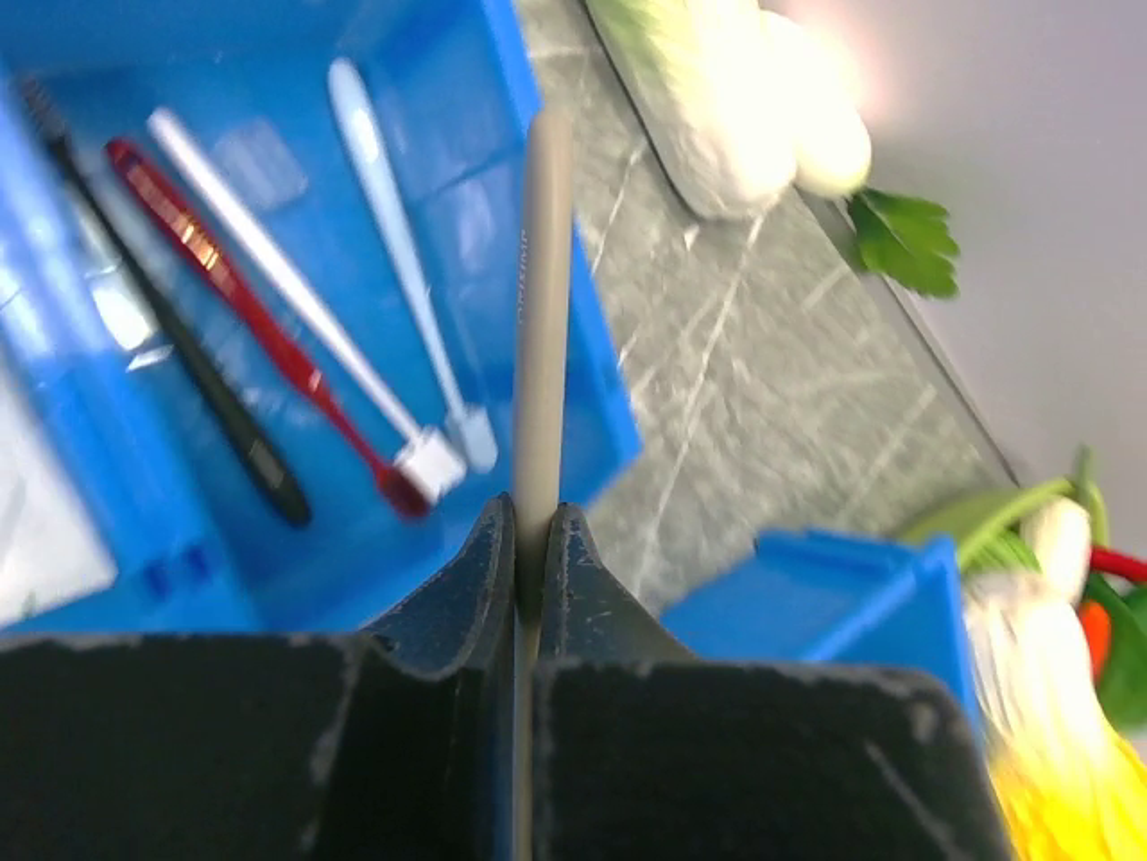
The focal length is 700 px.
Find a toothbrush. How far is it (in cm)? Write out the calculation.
Location: (468, 422)
Edges: (333, 62), (486, 471)
Apparent span = sqrt((486 - 333)^2 + (471 - 62)^2) = 437 px
Real span ≈ 18.4 cm
Depth = focal length * real span / apparent span = 700 * 18.4 / 437 = 29.5 cm
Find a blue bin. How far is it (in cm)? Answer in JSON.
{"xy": [208, 560], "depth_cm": 18.1}
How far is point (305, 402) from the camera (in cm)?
29.7
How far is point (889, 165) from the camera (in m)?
0.461
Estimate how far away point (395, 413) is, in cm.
30.9
